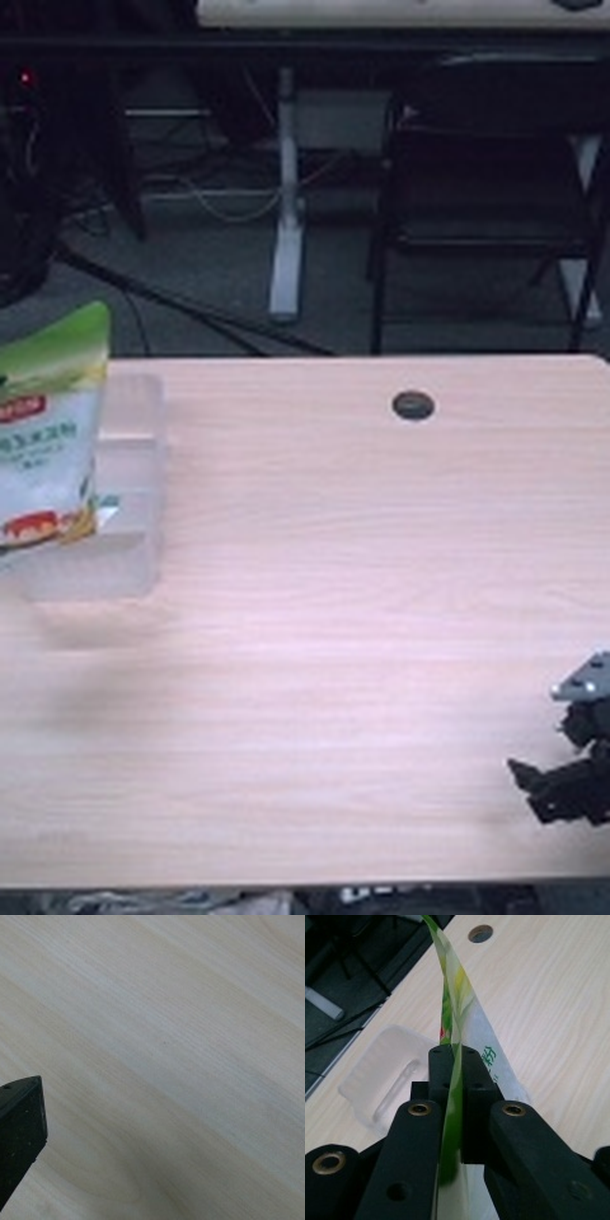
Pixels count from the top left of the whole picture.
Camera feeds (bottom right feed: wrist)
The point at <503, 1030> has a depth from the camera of 443 mm.
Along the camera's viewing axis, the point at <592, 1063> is 390 mm out.
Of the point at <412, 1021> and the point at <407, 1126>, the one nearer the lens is the point at <407, 1126>.
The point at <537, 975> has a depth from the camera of 471 mm.
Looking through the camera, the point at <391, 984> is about 1365 mm away.
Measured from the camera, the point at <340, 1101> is 465 mm away.
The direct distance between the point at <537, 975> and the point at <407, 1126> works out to 458 mm.
